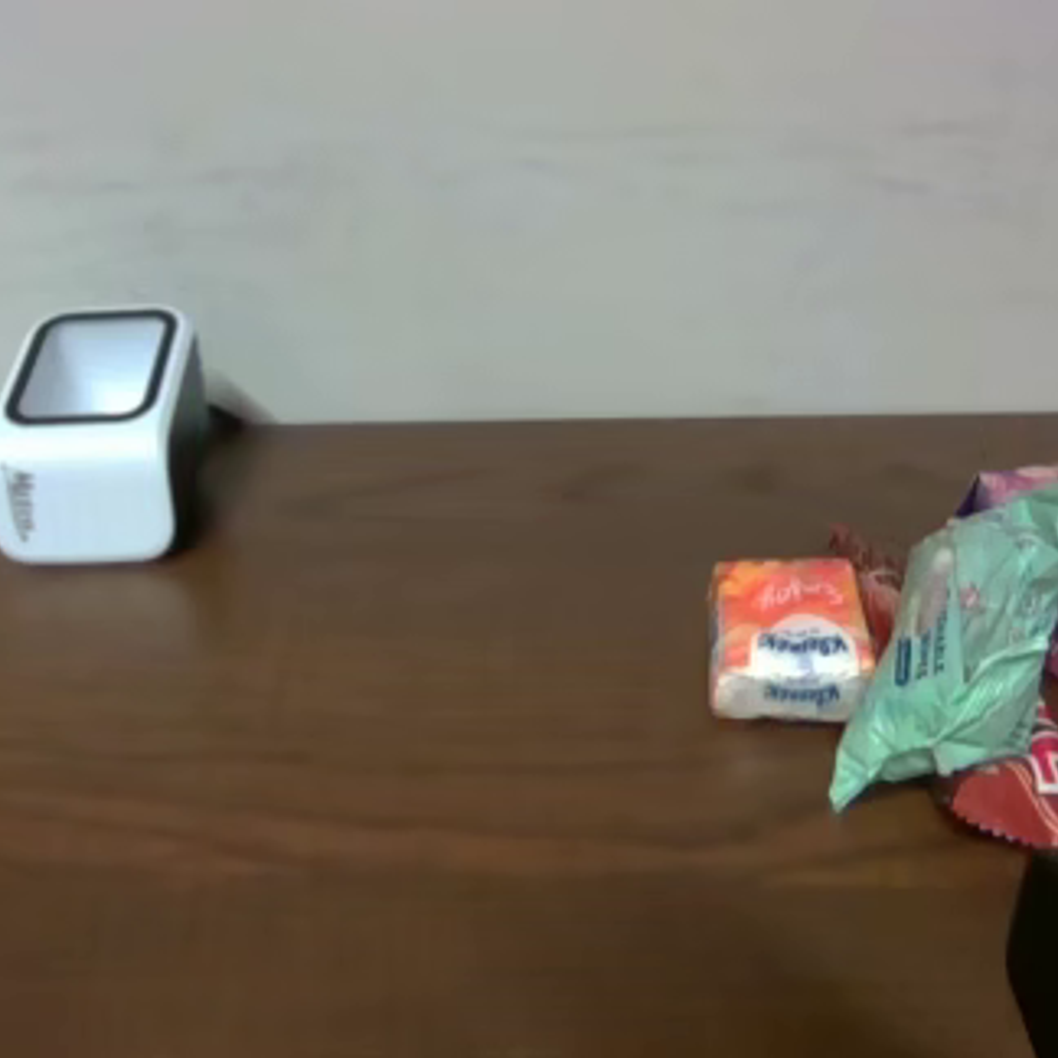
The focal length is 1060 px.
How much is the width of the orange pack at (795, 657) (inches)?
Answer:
Approximately 2.1 inches.
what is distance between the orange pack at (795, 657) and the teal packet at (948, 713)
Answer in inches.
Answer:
Approximately 2.4 inches.
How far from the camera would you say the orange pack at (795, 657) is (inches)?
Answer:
Approximately 14.3 inches.
